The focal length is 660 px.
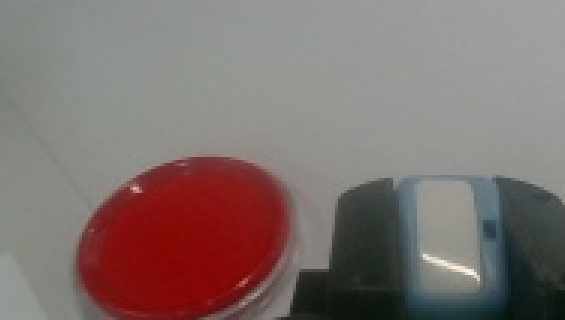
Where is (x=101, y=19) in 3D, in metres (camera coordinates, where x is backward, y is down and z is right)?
(-0.398, -0.079, -0.100)

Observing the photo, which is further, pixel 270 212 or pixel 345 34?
pixel 345 34

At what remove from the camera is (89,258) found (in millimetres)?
241

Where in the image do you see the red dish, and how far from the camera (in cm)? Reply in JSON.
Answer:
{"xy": [188, 240], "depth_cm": 24.0}

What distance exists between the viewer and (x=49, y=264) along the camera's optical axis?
264mm

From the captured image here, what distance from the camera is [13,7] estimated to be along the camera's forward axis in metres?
0.43

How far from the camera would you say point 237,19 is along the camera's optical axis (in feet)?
1.22

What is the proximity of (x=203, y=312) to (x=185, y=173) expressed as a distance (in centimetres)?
6.8

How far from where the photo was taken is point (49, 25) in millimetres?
402

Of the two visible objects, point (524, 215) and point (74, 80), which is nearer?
point (524, 215)

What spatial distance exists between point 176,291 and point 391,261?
0.16 m

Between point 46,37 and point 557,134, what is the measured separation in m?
0.28

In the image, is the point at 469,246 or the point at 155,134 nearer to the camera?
the point at 469,246

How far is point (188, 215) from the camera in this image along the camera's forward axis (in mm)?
249

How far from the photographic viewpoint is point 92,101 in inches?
13.35

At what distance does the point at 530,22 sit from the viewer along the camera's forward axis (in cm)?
31.9

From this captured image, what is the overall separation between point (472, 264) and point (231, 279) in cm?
15.0

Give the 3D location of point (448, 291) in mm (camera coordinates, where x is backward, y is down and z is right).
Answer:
(-78, 16, 21)
